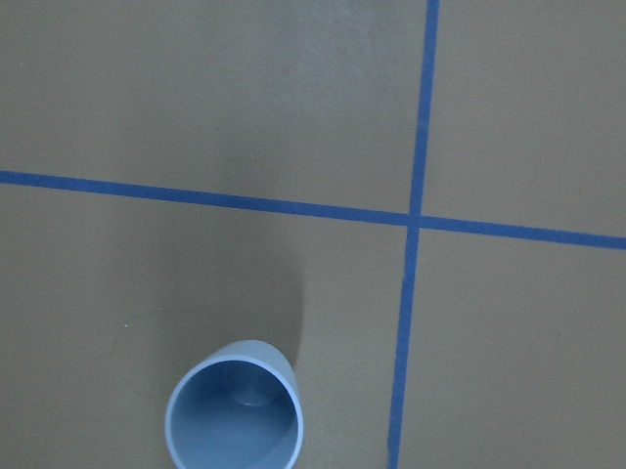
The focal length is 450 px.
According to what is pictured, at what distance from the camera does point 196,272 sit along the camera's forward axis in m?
0.36

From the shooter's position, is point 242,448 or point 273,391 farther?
point 273,391

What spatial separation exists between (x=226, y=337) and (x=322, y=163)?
161 millimetres

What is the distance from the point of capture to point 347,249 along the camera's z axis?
36.7 cm

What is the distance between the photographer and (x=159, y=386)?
0.36 metres

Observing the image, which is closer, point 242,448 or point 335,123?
point 242,448

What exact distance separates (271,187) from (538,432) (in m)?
0.30

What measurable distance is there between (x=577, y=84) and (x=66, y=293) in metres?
0.45

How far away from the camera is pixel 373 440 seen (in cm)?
36.6

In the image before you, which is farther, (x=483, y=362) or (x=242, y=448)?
(x=483, y=362)

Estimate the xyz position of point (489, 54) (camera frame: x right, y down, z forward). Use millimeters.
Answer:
(145, -148, 372)

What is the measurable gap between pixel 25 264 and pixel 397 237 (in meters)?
0.30

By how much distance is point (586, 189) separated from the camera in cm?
37.2

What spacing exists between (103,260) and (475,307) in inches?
11.98

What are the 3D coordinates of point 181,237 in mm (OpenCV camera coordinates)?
(-106, 4, 364)

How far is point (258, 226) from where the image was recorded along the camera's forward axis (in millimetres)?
366

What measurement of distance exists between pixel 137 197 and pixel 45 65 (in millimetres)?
131

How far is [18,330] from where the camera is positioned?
36.0 centimetres

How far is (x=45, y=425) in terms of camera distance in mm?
360

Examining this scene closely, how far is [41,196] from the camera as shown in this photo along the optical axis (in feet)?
1.19

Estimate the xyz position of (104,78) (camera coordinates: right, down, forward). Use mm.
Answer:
(-169, -125, 365)
